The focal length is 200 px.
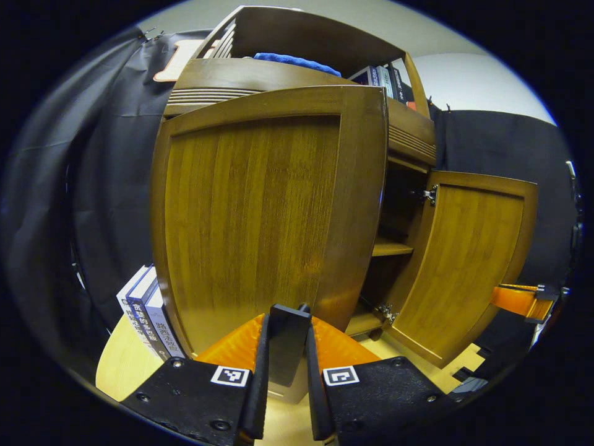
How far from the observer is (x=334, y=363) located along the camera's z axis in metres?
0.07

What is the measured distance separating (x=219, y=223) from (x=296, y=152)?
0.311ft

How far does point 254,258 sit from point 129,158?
616 mm

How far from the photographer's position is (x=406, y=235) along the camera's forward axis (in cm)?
43.5

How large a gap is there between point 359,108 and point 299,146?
5.3cm

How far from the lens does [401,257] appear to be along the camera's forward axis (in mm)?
439

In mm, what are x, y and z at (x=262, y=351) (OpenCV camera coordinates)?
(-17, 79, 85)

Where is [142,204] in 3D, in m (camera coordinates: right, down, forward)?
(-0.494, -0.069, 0.490)

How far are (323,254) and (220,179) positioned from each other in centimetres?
11.1

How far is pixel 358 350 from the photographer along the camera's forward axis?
8.2 cm

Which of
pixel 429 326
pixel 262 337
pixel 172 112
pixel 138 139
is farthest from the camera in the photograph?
pixel 138 139

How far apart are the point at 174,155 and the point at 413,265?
1.650 ft

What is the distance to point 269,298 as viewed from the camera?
0.16 metres

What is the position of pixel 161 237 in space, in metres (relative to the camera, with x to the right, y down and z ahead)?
(-0.162, 0.020, 0.198)

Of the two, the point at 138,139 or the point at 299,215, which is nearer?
the point at 299,215

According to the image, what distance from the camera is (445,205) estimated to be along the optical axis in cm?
33.1

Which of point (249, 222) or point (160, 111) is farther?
point (160, 111)

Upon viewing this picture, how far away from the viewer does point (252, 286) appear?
163mm

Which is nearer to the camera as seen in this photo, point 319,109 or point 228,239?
point 319,109

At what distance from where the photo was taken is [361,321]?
0.44 meters

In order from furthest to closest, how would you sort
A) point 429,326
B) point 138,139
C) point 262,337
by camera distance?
point 138,139
point 429,326
point 262,337

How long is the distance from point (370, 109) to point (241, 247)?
0.15 m

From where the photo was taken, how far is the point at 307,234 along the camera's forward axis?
0.14 m
